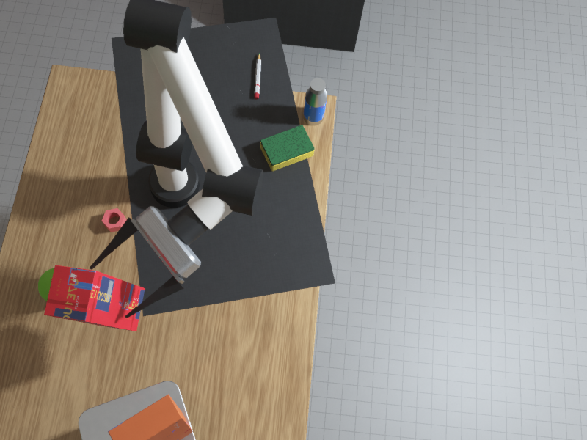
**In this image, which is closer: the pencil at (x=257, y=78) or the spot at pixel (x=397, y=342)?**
pencil at (x=257, y=78)

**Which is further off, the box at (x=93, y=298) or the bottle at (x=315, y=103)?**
bottle

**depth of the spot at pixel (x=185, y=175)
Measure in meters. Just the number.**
1.35

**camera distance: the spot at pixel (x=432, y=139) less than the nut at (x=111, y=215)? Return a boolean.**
false

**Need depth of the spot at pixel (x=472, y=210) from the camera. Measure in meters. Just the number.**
2.43

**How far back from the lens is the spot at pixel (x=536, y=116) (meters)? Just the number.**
2.59

